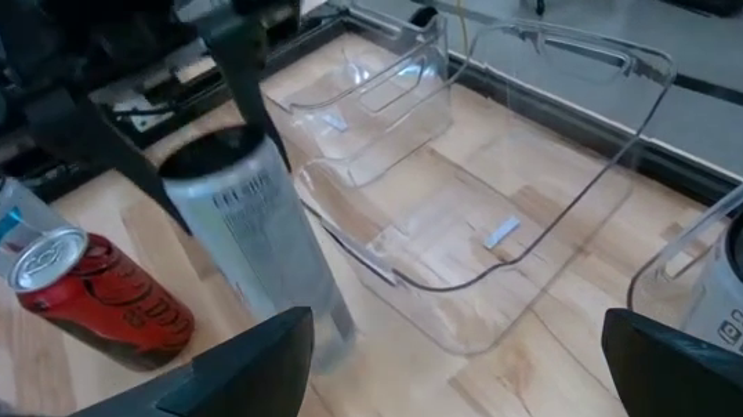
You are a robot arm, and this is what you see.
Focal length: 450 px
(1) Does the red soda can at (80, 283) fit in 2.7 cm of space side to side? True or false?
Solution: false
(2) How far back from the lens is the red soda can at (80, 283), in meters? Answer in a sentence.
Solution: The red soda can at (80, 283) appears at a camera distance of 0.293 m.
